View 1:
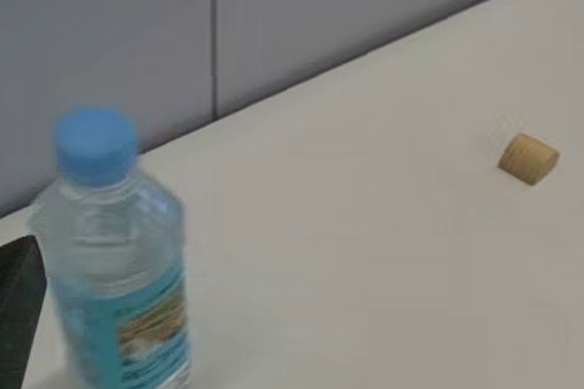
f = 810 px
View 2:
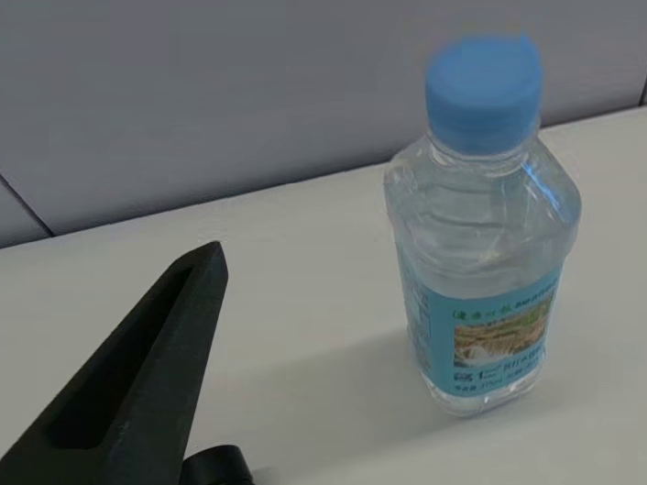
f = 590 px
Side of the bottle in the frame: right.
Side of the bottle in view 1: left.
